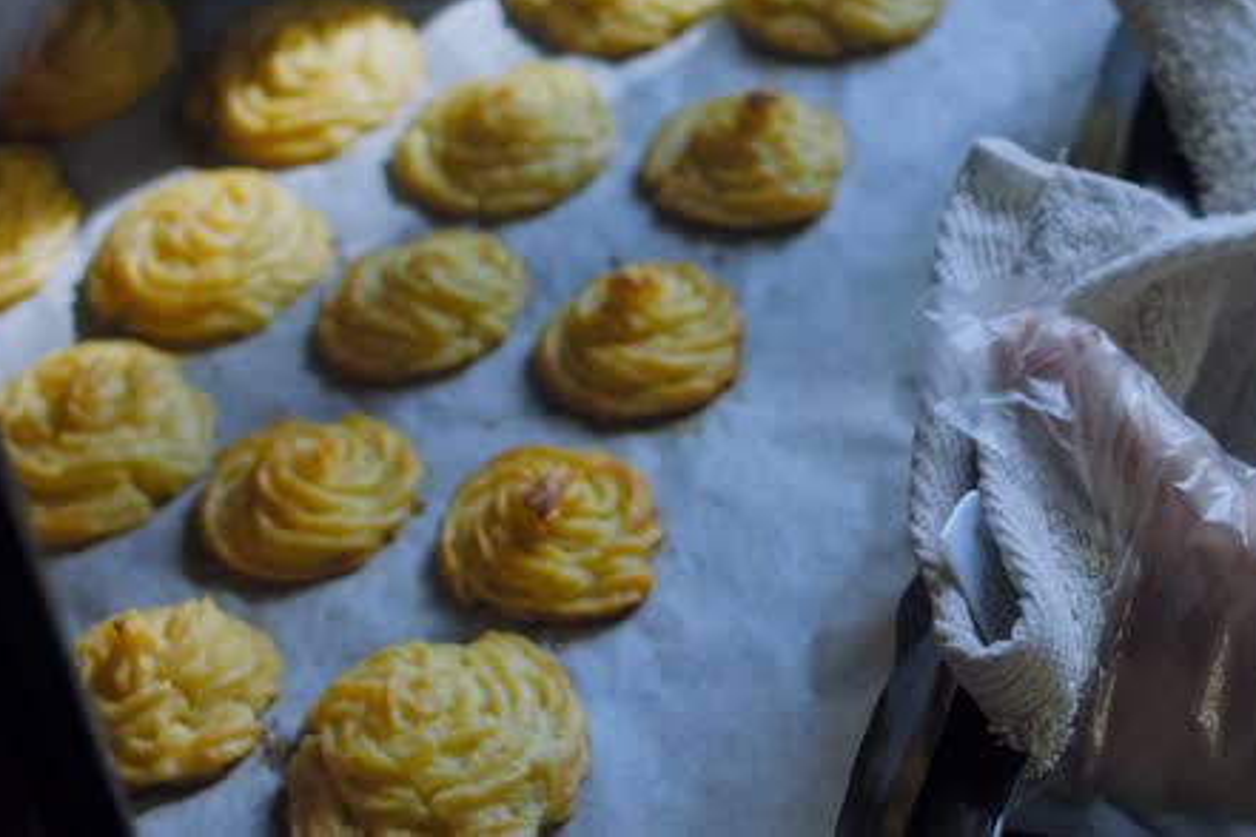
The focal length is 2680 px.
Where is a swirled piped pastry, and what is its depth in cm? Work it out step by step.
Position in the image: (206, 257)
Edge pixels: (86, 294), (326, 226)
Span in pixels = sqrt((326 - 86)**2 + (294 - 226)**2) = 249 px
Real span ~ 5.5 cm
Depth = focal length * real span / span in pixels = 2680 * 5.5 / 249 = 59.2 cm
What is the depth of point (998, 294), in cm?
42.8
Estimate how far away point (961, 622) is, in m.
0.400
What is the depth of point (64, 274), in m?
0.605
